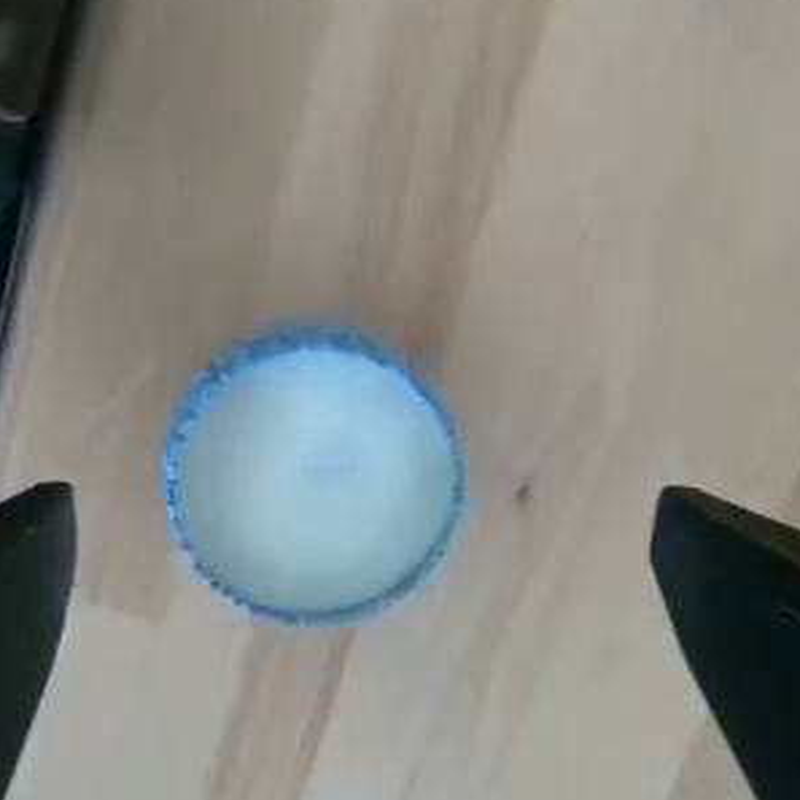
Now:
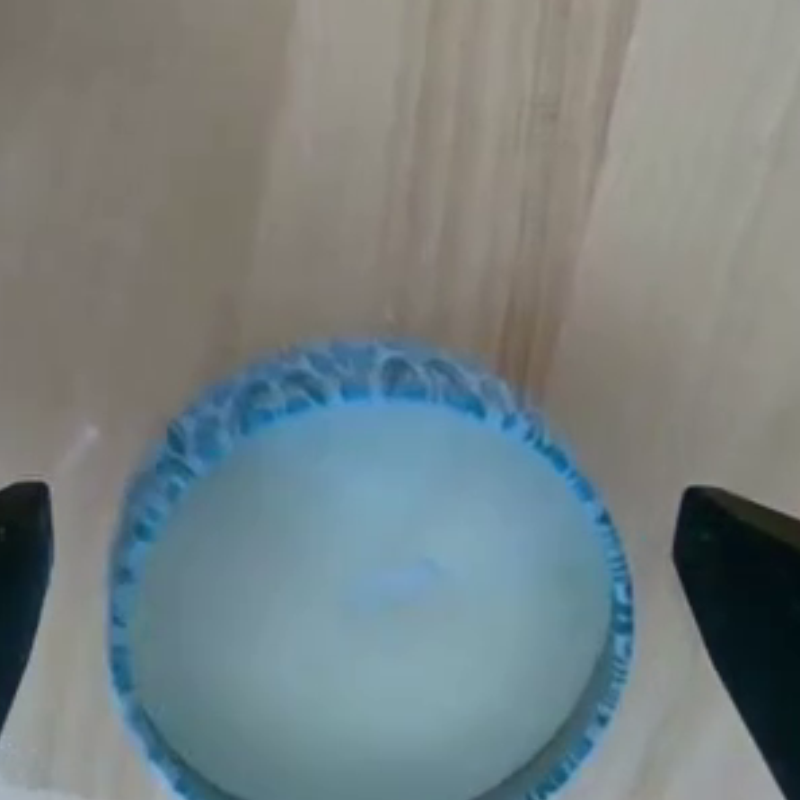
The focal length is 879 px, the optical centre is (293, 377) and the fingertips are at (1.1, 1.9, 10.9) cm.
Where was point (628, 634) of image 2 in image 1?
[458, 505]
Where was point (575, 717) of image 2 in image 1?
[428, 554]
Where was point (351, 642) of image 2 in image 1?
[302, 494]
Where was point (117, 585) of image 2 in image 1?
[174, 444]
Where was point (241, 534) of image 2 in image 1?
[245, 421]
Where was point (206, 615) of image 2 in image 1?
[220, 466]
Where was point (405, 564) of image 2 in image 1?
[336, 450]
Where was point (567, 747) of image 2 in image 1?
[420, 569]
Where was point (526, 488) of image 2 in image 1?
[408, 412]
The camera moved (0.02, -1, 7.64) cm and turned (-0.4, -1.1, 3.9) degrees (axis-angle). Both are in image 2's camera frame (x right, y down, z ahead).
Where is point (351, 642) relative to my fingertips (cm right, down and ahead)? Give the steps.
Same point in image 1: (302, 494)
Lens distortion: small
With the camera's turn undone = (302, 494) rotated by (0.4, 1.1, -3.9) degrees = (327, 486)
Shift in y = 486 - 642 = -156 px
Pixels from centre = 486 - 377 = 109 px
Depth = (focal length · move down - pixels from centre · move ahead) / shift = (879 · (-1) - 109 · 7.64) / (-156) = (-879 - 832.76) / (-156) = -1711.76 / (-156) = 11.0 cm
Right of the camera = (x - centre x) · depth / focal length = (351 - 293) · 11.0 / 879 = 0.7 cm
Down from the camera = (y - centre y) · depth / focal length = (642 - 377) · 11.0 / 879 = 3.3 cm
Offset = (right, down, depth) - fingertips = (0.7, 3.3, 11.0) - (1.1, 1.9, 10.9) = (-0.4, 1.4, 0.1) cm
Would the fingertips close on that exact spot? maybe
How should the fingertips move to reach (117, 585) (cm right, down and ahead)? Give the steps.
Same point in image 1: (174, 444)
Lens distortion: small
With the camera's turn undone = (174, 444) rotated by (0.4, 1.1, -3.9) degrees = (196, 445)
Shift in y = 445 - 585 = -140 px
Pixels from centre = 445 - 377 = 68 px
Depth = (focal length · move down - pixels from centre · move ahead) / shift = (879 · (-1) - 68 · 7.64) / (-140) = (-879 - 519.52) / (-140) = -1398.52 / (-140) = 10.0 cm
Right of the camera = (x - centre x) · depth / focal length = (117 - 293) · 10.0 / 879 = -2.0 cm
Down from the camera = (y - centre y) · depth / focal length = (585 - 377) · 10.0 / 879 = 2.4 cm
Offset = (right, down, depth) - fingertips = (-2.0, 2.4, 10.0) - (1.1, 1.9, 10.9) = (-3.1, 0.5, -0.9) cm
Would the fingertips close on that exact spot? maybe
